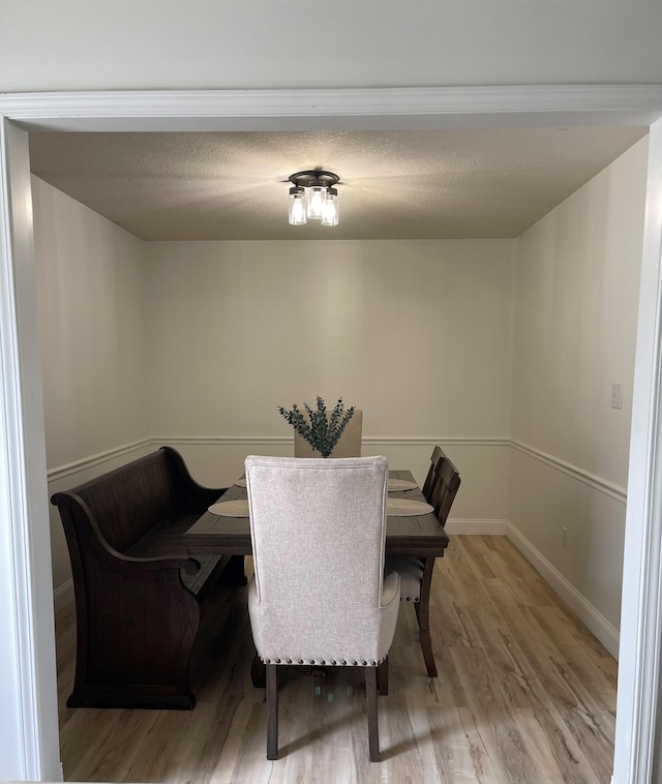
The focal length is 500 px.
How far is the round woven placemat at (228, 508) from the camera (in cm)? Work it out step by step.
Edges: (207, 509), (248, 509)
Real size ~ 19.3 cm
Apparent size = 248 - 207 = 41 px
Depth = focal length * real size / apparent size = 500 * 19.3 / 41 = 235.4 cm
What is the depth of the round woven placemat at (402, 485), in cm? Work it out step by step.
Edges: (387, 485), (417, 485)
Real size ~ 17.4 cm
Apparent size = 417 - 387 = 30 px
Depth = focal length * real size / apparent size = 500 * 17.4 / 30 = 290.0 cm
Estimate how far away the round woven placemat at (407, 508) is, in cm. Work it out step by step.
Edges: (386, 507), (433, 509)
Real size ~ 22.3 cm
Apparent size = sqrt((433 - 386)**2 + (509 - 507)**2) = 47 px
Depth = focal length * real size / apparent size = 500 * 22.3 / 47 = 237.2 cm
